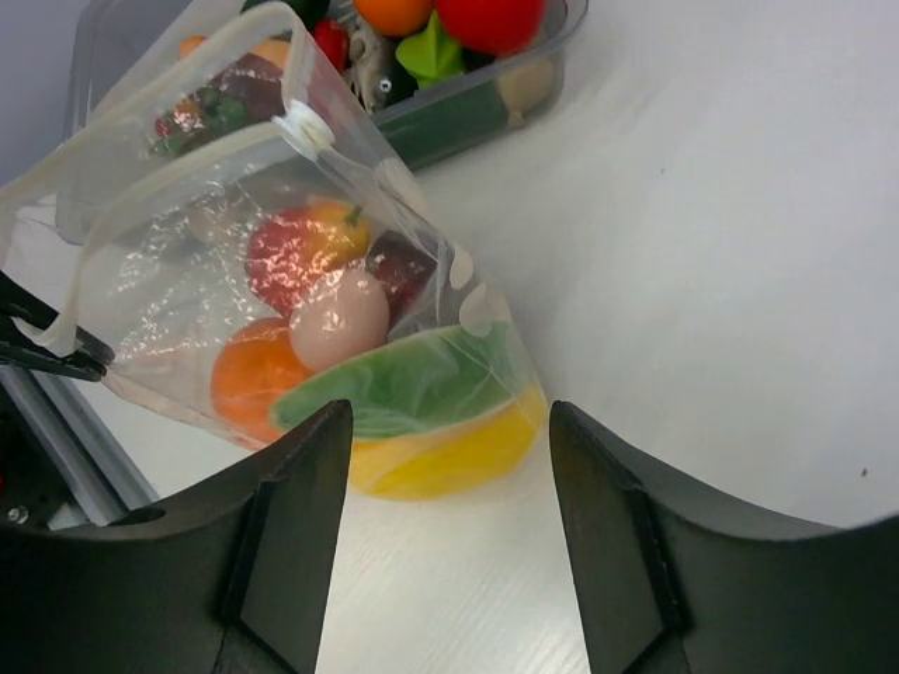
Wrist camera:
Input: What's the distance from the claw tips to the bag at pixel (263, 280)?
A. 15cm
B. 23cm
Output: A. 15cm
